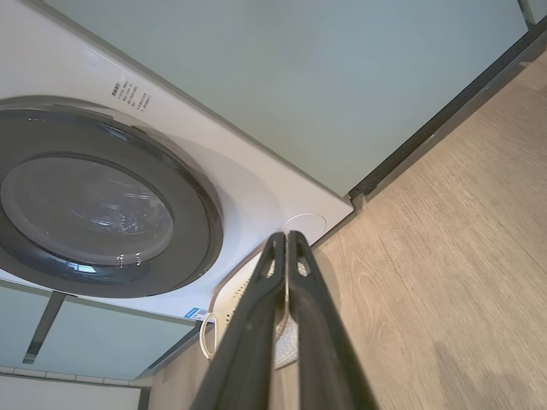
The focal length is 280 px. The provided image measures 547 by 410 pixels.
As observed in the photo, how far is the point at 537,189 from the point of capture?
15.32 inches

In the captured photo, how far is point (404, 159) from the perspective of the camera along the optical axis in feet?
1.945

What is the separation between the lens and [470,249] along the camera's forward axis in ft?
1.409

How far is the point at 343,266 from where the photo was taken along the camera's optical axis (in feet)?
2.042

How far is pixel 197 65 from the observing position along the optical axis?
0.378m

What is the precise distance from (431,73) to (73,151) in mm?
568

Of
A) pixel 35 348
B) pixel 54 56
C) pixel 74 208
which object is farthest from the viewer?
pixel 35 348

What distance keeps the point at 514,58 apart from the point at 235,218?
1.957 ft

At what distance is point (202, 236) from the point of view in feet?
1.811

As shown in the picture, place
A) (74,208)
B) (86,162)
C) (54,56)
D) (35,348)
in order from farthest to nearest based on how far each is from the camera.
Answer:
(35,348), (74,208), (86,162), (54,56)

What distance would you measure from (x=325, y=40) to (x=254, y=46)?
0.101m

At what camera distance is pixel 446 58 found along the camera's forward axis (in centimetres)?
42.4

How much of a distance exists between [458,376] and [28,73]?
2.325 ft

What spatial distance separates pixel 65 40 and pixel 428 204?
0.617 m

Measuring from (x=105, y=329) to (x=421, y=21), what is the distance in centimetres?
106.7

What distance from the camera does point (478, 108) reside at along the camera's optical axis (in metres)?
0.520

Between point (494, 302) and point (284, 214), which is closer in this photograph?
point (494, 302)

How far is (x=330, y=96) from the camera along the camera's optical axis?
1.436ft

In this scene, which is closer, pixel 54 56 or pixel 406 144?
pixel 54 56

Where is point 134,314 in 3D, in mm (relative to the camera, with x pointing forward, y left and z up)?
(806, 398, -316)

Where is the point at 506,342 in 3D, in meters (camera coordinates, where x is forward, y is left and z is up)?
(0.346, -0.314, -0.186)

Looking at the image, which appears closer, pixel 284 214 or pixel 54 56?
pixel 54 56

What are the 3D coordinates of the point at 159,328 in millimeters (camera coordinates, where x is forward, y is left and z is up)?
(887, 362, -394)
